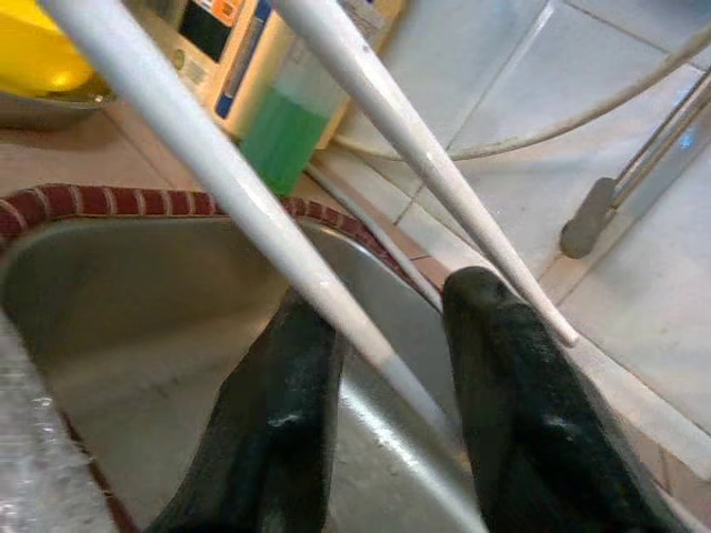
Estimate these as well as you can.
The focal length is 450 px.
Query: How far back from the lens is the point at (101, 370)? Use mm.
Result: The point at (101, 370) is at a depth of 324 mm.
Query: What's the depth to the point at (680, 345)? Use mm.
Result: The camera is separated from the point at (680, 345) by 390 mm.
Query: Looking at this photo, what's the depth of the point at (391, 448)? Use mm.
Result: The point at (391, 448) lies at roughly 425 mm from the camera.
Query: Let me know the depth of the point at (637, 237). Use mm.
Result: The distance from the camera to the point at (637, 237) is 398 mm.
Query: How far does the point at (648, 148) lie from the point of view of this shot? Use mm.
Result: The point at (648, 148) lies at roughly 369 mm from the camera.
